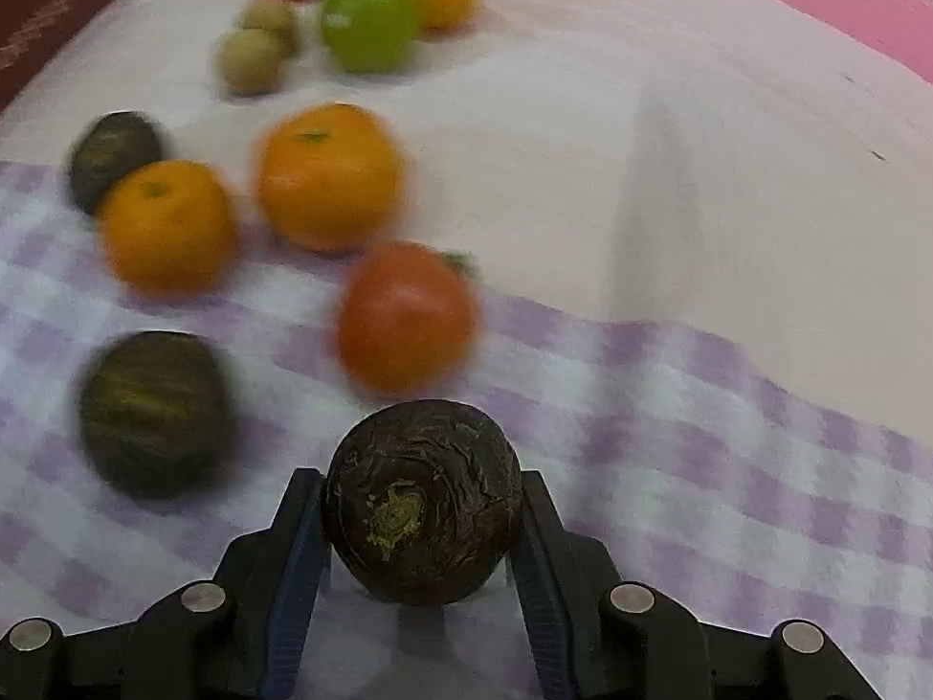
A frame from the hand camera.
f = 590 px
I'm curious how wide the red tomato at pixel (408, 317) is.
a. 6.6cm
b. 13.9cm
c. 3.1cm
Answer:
c. 3.1cm
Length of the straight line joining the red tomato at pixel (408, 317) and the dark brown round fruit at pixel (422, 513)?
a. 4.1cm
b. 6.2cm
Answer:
a. 4.1cm
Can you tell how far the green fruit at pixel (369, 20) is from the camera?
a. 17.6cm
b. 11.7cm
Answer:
a. 17.6cm
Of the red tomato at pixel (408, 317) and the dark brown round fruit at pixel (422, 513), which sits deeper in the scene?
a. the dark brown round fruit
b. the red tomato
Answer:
b. the red tomato
